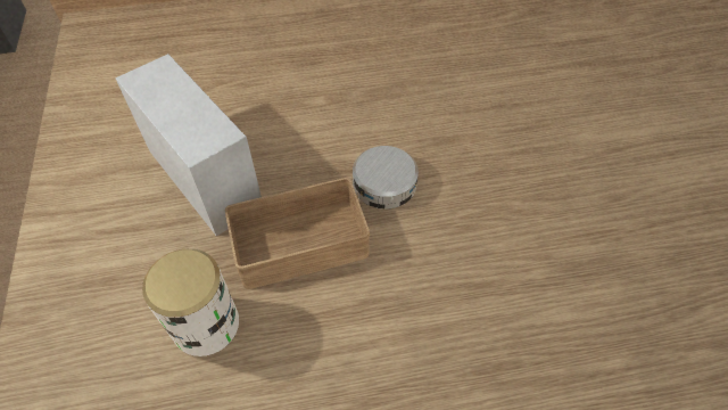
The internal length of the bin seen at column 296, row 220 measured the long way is 5.9 in.
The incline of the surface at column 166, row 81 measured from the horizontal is 0 deg.
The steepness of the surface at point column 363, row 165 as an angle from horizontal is 1 deg.
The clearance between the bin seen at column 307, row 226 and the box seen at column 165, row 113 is 0.2 in.
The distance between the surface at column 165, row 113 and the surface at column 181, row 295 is 8.8 in.
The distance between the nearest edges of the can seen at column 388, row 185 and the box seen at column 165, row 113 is 4.7 in.
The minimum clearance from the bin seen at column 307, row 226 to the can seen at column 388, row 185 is 0.5 in.
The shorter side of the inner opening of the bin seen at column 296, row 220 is 3.3 in.
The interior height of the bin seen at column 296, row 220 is 1.9 in.
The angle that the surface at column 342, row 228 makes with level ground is 0 deg.
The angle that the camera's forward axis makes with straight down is 36 deg.
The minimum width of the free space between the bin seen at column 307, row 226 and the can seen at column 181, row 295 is 0.9 in.
